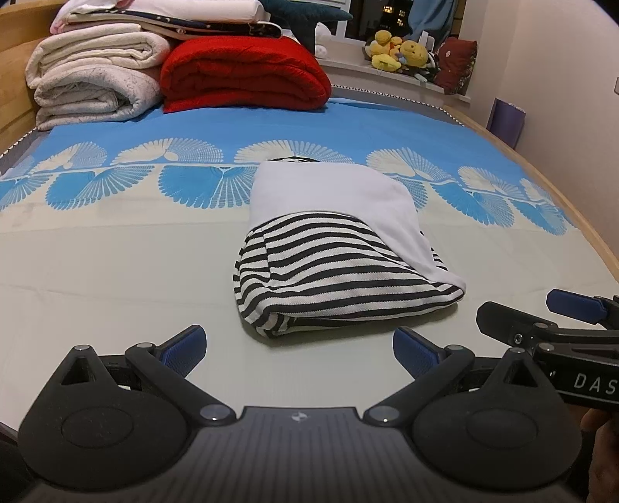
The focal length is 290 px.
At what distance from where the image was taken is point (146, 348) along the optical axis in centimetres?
8.8

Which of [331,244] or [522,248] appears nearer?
[331,244]

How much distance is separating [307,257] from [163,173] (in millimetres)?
406

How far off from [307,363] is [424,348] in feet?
0.643

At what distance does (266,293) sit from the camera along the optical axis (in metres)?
0.279

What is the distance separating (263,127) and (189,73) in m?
0.330

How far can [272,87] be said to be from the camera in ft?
2.671

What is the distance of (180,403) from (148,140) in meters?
0.779

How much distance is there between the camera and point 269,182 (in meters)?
0.395

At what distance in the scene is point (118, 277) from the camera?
0.327 m

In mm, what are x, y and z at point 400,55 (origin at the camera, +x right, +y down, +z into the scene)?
(523, -1095, 1180)

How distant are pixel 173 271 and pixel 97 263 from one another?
5.03 inches

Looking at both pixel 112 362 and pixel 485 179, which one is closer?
pixel 112 362

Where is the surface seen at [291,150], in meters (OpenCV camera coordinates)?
(-0.027, -0.263, 0.651)

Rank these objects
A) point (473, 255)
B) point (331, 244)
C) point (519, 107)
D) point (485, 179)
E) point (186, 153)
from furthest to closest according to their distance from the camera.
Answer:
point (519, 107) → point (485, 179) → point (186, 153) → point (473, 255) → point (331, 244)

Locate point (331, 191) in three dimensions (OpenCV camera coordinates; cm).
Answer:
(4.0, -9.4, 38.2)

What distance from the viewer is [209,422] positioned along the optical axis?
0.056 m

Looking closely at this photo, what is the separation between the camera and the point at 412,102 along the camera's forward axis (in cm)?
126.0

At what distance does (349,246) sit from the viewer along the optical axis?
0.320 m

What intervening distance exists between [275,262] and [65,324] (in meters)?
0.282

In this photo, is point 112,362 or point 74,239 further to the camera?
point 74,239

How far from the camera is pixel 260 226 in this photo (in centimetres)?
35.0

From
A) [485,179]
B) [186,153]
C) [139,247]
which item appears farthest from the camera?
[485,179]
